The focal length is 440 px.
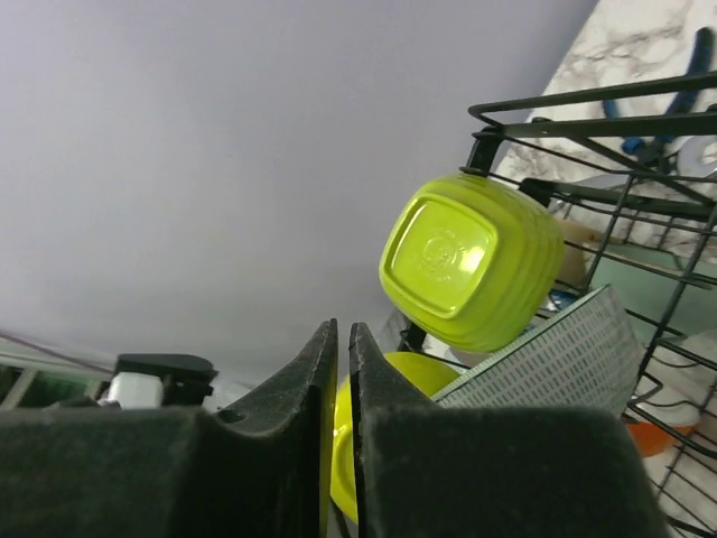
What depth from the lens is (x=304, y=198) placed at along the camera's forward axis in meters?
0.729

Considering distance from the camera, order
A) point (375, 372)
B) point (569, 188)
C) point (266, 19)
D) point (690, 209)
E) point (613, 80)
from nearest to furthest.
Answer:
1. point (375, 372)
2. point (690, 209)
3. point (569, 188)
4. point (613, 80)
5. point (266, 19)

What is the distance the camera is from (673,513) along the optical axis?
0.346 metres

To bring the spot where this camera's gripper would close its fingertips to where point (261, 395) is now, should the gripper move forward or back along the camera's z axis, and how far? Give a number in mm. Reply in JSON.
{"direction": "back", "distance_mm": 63}

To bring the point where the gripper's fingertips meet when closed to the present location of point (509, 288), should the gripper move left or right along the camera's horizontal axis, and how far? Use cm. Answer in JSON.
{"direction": "right", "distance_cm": 8.3}

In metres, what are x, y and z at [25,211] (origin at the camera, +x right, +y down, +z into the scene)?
(-0.519, -0.094, 0.668)

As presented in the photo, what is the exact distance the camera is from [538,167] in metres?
0.606

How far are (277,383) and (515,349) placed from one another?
0.315 feet

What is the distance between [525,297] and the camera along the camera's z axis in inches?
9.26

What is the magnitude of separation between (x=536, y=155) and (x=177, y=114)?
51.4cm

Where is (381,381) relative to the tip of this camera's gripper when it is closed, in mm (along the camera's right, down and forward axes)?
(10, 3, -58)

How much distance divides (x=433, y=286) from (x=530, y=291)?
5.2cm

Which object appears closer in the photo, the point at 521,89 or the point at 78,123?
the point at 78,123

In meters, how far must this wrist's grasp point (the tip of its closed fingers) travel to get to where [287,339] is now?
0.766

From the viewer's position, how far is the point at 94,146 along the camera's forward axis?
632mm

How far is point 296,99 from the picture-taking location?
25.20 inches

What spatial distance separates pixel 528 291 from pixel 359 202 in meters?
0.536

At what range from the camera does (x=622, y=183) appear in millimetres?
470

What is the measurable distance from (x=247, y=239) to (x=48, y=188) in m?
0.301

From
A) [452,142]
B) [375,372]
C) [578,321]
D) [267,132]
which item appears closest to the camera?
[375,372]

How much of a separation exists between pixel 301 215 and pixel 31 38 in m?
0.422

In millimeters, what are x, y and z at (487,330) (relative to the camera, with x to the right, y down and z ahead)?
(68, 31, 239)

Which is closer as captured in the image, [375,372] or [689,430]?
[375,372]

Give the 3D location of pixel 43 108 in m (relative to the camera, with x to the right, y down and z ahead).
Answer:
(-0.438, -0.225, 0.595)

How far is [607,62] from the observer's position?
0.535 metres

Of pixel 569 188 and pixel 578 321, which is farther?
pixel 569 188

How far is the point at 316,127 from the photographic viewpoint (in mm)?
667
